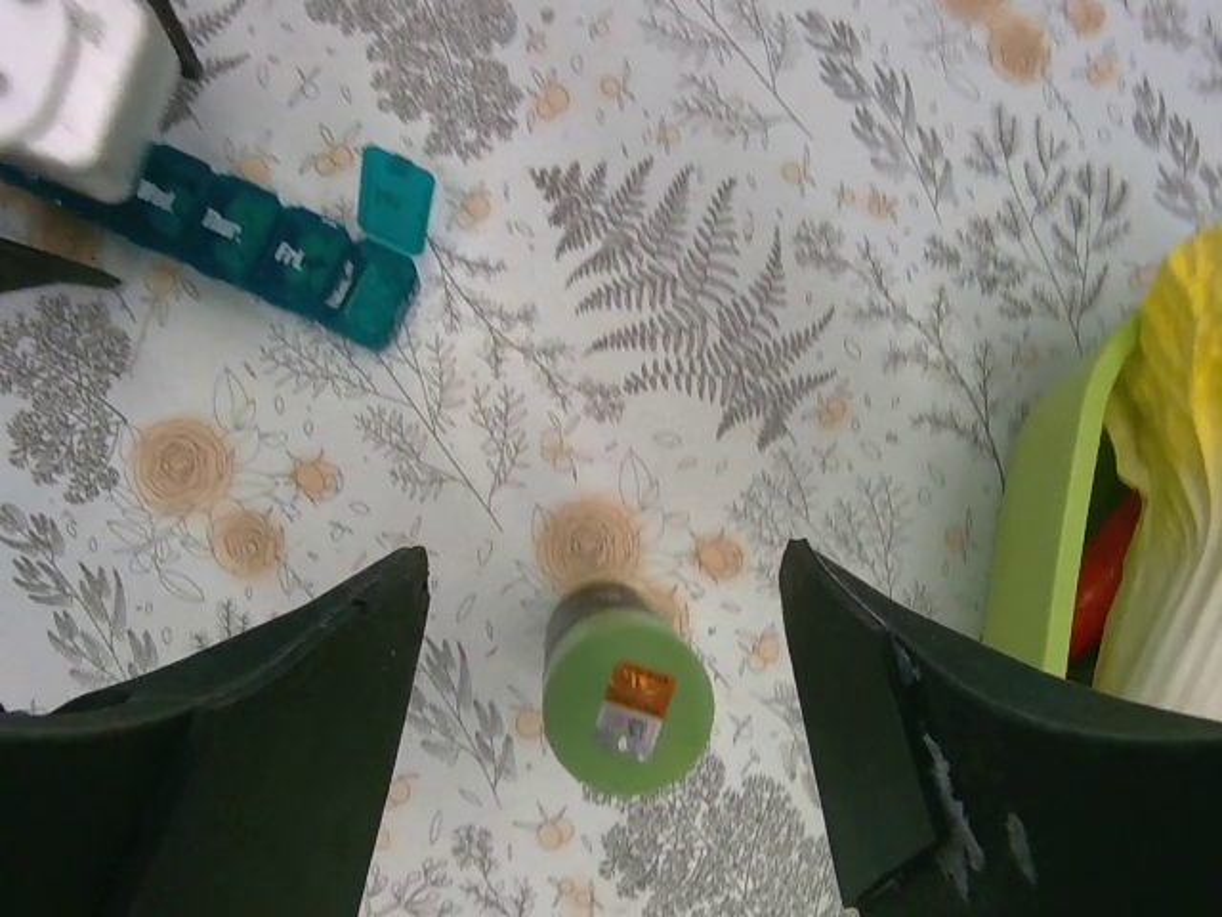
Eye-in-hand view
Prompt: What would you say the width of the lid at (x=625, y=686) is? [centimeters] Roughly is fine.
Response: 5cm

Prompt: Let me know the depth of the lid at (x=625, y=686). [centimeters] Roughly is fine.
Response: 21cm

